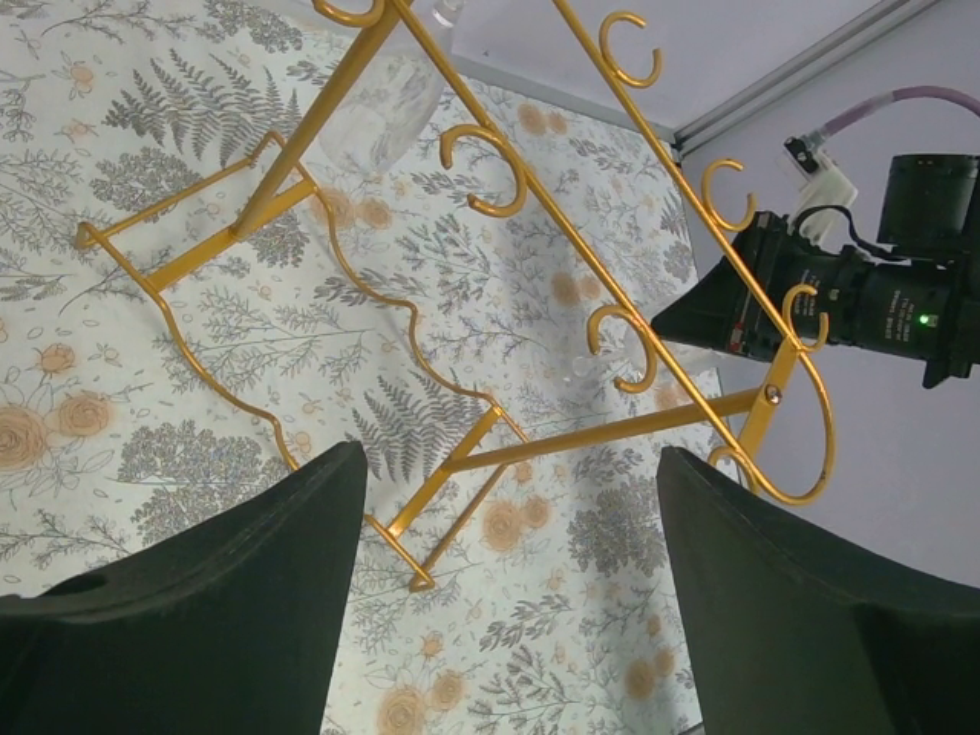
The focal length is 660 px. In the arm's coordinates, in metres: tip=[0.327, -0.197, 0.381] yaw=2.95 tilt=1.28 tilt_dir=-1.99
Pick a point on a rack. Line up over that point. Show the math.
Rack: at (752, 401)
Where the gripper would land: (173, 548)
Error right in the picture ≈ 0.169 m
Error up in the picture ≈ 0.055 m
Picture right, in the arm's axes = (cos(yaw), sin(yaw)) = (cos(2.95), sin(2.95)) = (-0.982, 0.190)
Picture up, in the arm's axes = (-sin(yaw), cos(yaw)) = (-0.190, -0.982)
Move = error right × picture right + error up × picture up = 0.169 × (-0.982, 0.190) + 0.055 × (-0.190, -0.982) = (-0.176, -0.022) m
Goal = tip + move = (0.327, -0.197) + (-0.176, -0.022) = (0.151, -0.219) m
Distance to move = √((-0.176)² + (-0.022)²) = 0.177 m
Lined up already (within 0.02 m)? 0.177 ≥ 0.02, so no
